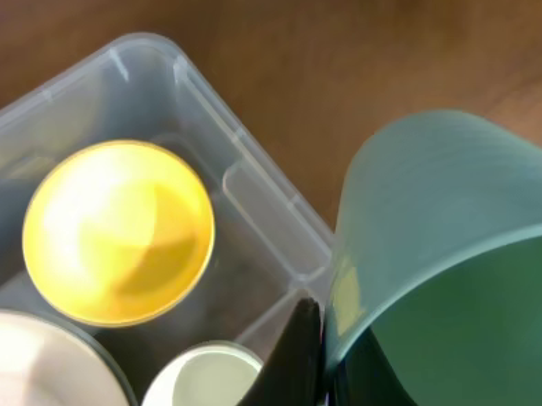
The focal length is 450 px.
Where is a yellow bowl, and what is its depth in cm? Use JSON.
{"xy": [117, 237], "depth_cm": 33.3}
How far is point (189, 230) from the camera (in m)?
0.34
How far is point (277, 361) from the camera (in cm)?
6.7
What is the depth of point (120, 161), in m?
0.32
